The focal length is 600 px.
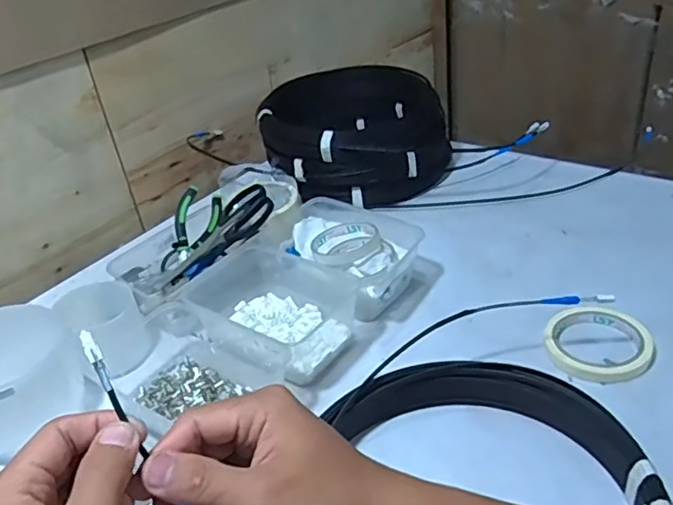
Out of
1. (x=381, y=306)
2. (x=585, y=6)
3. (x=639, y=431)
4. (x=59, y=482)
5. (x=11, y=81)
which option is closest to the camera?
(x=59, y=482)

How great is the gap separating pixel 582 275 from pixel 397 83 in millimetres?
458

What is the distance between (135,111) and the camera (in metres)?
0.968

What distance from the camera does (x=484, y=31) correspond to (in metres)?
1.473

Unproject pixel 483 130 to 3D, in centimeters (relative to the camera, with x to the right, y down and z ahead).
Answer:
(39.9, -33.0, 160.9)

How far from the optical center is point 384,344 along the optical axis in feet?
2.086

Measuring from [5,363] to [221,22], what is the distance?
2.305 ft

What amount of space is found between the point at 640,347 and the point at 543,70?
100.8 cm

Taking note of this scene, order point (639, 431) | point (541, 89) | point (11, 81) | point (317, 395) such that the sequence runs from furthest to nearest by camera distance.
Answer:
point (541, 89), point (11, 81), point (317, 395), point (639, 431)

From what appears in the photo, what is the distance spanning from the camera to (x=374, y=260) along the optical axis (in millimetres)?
680

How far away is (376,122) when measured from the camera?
40.82 inches

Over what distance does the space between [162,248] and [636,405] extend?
549 millimetres

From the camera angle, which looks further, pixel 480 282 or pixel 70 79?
pixel 70 79

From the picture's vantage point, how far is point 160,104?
99.9 centimetres

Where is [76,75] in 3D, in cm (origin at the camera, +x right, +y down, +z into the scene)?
(-38.0, -26.0, 87.2)

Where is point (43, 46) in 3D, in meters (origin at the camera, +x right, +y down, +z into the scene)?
(-0.400, -0.281, 0.812)

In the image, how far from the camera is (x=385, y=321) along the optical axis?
665 millimetres

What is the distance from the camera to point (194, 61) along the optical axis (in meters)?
1.026

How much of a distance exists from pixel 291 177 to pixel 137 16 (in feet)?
1.209

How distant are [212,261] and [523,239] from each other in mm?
392

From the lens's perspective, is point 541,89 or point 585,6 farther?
point 541,89

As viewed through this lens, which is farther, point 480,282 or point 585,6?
point 585,6

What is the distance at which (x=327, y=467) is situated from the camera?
0.297 metres
